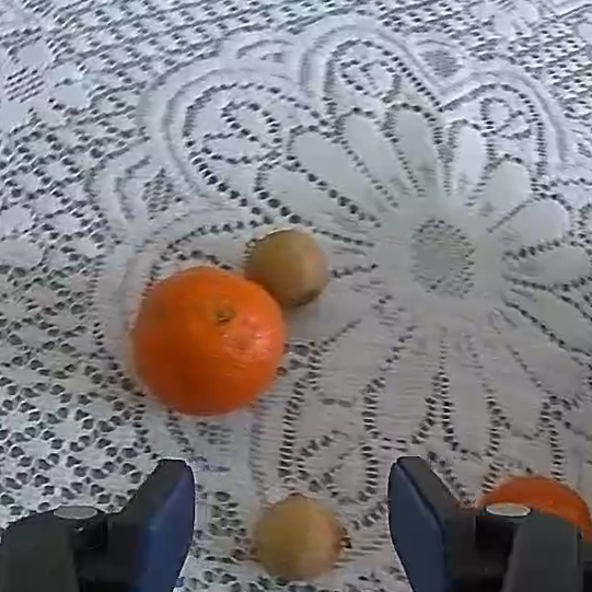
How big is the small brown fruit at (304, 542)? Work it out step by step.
Actual span ~ 2.7 cm
Edges: (258, 517), (336, 560)
Span in pixels = sqrt((336 - 258)**2 + (560 - 517)**2) = 89 px
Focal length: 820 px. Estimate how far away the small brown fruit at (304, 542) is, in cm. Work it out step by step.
Distance = focal length * actual span / span in pixels = 820 * 2.7 / 89 = 24.9 cm
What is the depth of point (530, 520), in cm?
10.4
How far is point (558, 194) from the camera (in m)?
0.36
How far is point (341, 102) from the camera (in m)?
0.34
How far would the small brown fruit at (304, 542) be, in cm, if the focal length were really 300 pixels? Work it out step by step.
Distance = focal length * actual span / span in pixels = 300 * 2.7 / 89 = 9.1 cm
